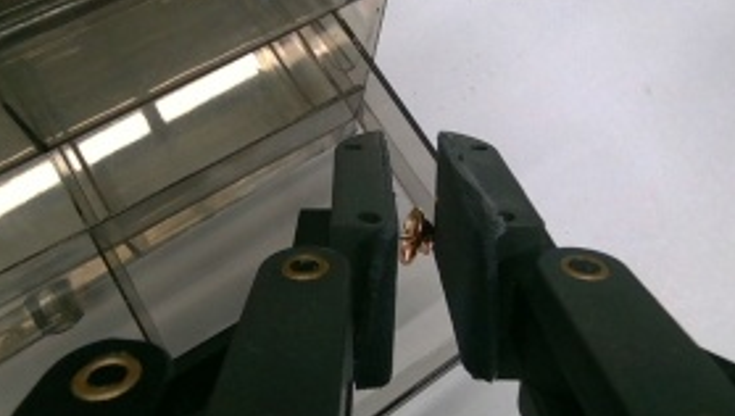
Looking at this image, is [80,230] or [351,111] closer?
[80,230]

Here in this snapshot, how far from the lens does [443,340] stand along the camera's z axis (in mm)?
178

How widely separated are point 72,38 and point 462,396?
0.464ft

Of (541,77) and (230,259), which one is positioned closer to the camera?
(230,259)

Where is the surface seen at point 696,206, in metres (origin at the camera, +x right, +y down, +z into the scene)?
(0.118, -0.001, 0.204)

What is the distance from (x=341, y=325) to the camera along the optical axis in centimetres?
6.6

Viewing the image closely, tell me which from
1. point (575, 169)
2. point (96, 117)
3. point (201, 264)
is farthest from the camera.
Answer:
point (575, 169)

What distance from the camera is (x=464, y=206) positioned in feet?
0.294

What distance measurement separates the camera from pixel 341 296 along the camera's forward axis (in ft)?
0.230

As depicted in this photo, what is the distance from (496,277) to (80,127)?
0.081 meters

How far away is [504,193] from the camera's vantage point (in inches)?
3.47

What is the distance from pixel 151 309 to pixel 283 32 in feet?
0.314

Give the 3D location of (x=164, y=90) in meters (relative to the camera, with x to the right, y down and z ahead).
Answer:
(-0.041, -0.023, 0.113)

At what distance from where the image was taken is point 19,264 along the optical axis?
4.97 inches

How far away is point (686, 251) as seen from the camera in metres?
0.197

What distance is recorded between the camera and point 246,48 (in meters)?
0.119

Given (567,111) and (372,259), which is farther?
(567,111)

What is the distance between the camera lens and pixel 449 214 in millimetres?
98

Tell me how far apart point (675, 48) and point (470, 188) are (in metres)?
0.186

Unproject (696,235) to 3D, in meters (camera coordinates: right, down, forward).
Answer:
(0.116, 0.010, 0.200)

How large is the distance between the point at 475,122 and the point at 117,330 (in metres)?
0.134

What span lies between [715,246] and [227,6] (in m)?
0.183

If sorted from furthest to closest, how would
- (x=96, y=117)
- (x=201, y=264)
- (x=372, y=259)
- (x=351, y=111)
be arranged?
1. (x=201, y=264)
2. (x=351, y=111)
3. (x=96, y=117)
4. (x=372, y=259)
